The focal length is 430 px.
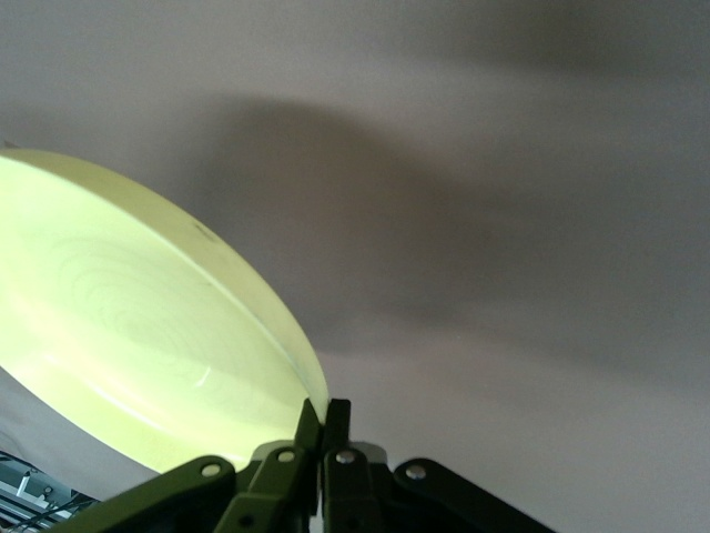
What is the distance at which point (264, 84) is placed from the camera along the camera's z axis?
231mm

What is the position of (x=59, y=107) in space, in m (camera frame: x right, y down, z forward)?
(-0.202, -0.109, 0.288)

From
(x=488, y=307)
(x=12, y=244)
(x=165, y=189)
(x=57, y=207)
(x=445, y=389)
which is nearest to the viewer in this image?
(x=57, y=207)

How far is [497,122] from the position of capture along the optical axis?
0.204 meters

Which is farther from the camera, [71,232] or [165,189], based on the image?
[165,189]

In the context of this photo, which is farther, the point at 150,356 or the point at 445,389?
the point at 445,389

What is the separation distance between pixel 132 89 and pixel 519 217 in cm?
24.0

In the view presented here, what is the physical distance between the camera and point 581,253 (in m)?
0.226

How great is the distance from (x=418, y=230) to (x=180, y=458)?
17.2 centimetres

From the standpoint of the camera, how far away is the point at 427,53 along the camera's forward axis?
7.75 inches

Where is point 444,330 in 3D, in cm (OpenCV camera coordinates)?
(5.8, 4.2, 28.8)

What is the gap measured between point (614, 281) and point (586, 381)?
0.080 metres

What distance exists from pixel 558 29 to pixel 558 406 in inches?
9.23

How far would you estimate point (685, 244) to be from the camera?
0.207 metres

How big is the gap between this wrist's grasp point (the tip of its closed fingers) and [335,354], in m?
0.176

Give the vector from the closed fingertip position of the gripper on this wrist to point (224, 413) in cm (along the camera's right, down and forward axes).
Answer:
(-5.0, 0.6, 3.1)

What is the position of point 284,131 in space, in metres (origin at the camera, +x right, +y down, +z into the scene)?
(-0.042, -0.077, 0.243)

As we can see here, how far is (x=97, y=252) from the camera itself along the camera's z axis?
14.9cm

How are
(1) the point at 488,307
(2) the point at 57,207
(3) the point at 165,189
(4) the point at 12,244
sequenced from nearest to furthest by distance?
(2) the point at 57,207 < (4) the point at 12,244 < (1) the point at 488,307 < (3) the point at 165,189

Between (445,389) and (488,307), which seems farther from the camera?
(445,389)

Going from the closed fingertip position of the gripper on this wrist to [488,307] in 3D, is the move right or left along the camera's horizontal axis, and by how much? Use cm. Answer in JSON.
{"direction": "right", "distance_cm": 9.2}

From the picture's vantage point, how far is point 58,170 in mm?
113

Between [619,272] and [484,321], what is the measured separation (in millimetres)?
81

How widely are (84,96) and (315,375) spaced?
256 mm

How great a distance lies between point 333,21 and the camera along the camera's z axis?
0.202 m

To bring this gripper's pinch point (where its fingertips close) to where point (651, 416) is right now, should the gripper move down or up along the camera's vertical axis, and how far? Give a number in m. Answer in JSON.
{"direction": "down", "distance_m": 0.036}

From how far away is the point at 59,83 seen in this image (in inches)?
10.87
